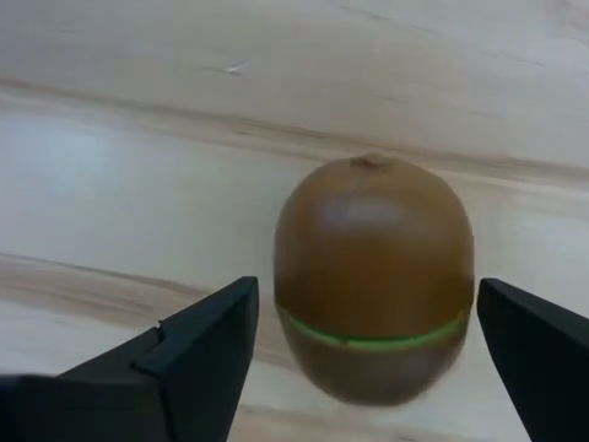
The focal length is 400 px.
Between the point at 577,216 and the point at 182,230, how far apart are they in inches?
6.24

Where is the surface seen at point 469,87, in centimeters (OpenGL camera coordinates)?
(6.3, 4.8, -13.8)

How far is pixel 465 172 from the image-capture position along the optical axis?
5.80 inches

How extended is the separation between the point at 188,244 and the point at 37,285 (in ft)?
0.207

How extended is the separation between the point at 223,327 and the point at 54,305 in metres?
0.120

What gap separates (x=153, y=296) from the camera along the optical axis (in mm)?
167

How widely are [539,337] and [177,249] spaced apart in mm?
128

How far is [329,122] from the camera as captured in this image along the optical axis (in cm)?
14.4

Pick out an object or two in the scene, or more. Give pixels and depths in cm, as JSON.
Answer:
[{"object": "brown kiwi", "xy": [374, 276], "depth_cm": 9.9}]

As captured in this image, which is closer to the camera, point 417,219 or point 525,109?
point 417,219

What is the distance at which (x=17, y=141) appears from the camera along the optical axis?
0.493 feet

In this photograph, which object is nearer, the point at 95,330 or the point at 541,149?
the point at 541,149

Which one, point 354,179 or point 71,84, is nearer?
point 354,179

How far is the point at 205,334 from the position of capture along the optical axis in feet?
0.242

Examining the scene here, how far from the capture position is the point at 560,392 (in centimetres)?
6.9

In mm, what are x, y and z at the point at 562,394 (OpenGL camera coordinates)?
(50, -32, -69)

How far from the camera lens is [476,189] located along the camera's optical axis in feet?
0.489

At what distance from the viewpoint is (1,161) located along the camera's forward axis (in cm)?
15.3
